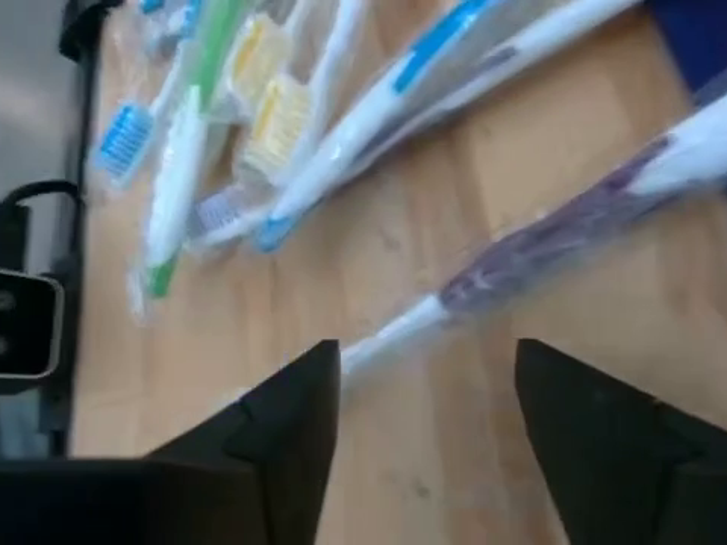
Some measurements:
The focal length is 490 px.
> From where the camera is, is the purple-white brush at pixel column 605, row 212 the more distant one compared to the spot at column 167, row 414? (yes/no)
No.
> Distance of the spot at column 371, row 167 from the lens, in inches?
Looks like 5.9 in.
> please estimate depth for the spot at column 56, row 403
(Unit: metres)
About 0.209 m.
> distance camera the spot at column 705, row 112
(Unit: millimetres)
Maybe 97 mm.
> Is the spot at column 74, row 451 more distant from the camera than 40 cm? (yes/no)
No.
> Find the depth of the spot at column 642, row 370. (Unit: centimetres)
Roughly 10.0 cm from the viewpoint.
